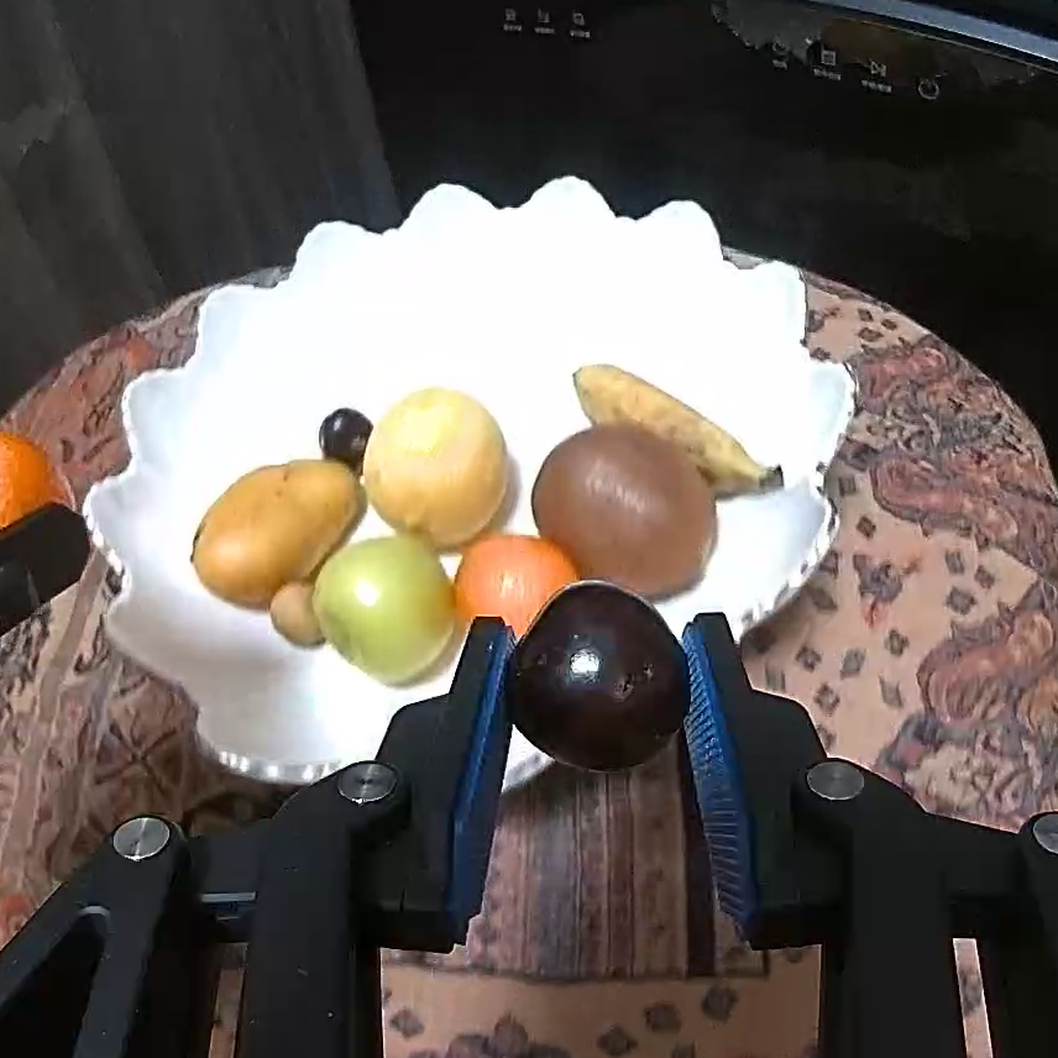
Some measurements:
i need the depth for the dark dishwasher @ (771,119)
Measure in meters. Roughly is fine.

0.40 m

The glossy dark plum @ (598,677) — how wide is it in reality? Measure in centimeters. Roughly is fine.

3 cm

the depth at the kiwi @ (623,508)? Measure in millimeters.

243 mm

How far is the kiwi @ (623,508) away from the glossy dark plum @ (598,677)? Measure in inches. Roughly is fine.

5 in

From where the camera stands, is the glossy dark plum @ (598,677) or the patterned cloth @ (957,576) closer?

the glossy dark plum

